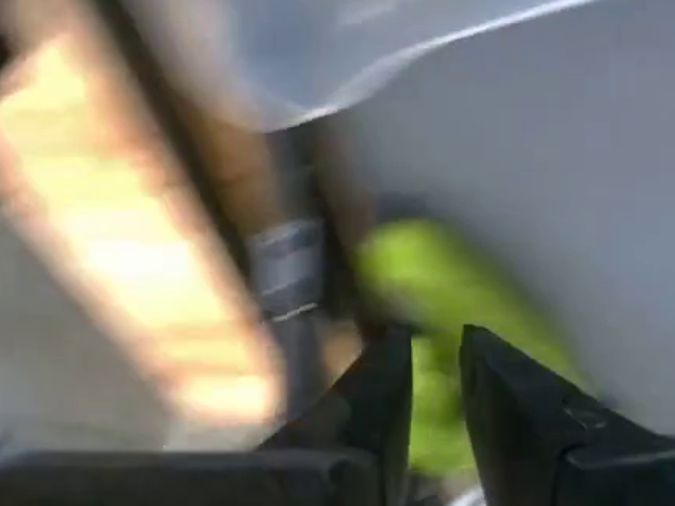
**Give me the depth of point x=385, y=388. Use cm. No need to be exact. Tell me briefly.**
I'd say 7 centimeters.

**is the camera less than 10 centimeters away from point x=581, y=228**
No

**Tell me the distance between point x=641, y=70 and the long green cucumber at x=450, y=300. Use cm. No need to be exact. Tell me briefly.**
Straight line: 12 centimeters.

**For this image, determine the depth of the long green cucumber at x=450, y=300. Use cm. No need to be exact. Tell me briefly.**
24 centimeters or so.

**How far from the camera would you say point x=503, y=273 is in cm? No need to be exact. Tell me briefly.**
It's roughly 26 centimeters from the lens.

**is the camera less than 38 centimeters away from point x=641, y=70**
Yes

